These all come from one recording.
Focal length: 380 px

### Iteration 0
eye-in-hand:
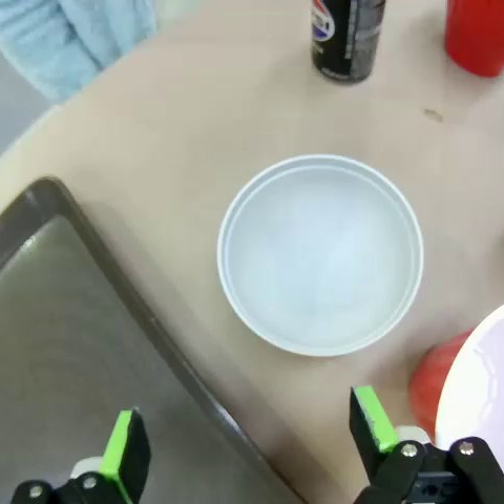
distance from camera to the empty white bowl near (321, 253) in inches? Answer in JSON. {"result_in": 9.5}

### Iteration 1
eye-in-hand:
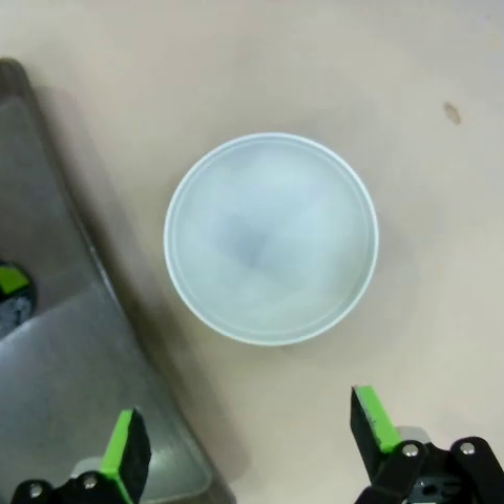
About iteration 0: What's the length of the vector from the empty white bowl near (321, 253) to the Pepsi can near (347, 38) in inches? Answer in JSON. {"result_in": 5.9}
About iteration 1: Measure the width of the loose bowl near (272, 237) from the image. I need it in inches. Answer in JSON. {"result_in": 4.4}
